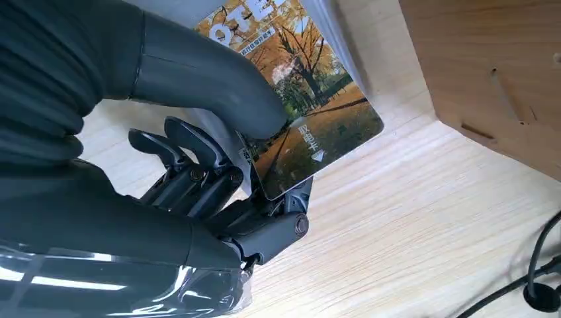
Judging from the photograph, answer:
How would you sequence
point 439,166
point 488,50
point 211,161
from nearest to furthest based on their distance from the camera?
point 488,50 < point 211,161 < point 439,166

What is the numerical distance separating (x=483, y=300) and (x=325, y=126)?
0.29 meters

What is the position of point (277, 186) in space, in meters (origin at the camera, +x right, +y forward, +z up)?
(-0.001, 0.127, -0.011)

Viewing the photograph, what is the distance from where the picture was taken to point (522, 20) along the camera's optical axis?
9.2 cm

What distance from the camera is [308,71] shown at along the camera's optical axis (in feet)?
0.41

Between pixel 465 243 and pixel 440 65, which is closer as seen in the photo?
pixel 440 65

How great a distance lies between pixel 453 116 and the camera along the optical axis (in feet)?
0.55

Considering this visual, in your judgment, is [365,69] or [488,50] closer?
[488,50]

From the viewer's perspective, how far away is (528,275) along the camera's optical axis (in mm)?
263

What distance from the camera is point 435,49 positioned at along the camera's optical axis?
14.7 cm

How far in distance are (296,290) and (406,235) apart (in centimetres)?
10.3

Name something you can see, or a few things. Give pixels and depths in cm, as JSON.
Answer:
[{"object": "card", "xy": [307, 125], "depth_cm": 12.4}]

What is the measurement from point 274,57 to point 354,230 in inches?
5.98

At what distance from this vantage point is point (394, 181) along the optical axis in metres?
0.21

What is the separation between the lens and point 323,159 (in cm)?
12.3

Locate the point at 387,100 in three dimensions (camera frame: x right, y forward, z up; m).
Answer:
(0.067, 0.180, 0.038)

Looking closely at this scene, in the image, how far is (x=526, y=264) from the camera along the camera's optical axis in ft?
0.90

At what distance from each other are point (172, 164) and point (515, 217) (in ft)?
0.92
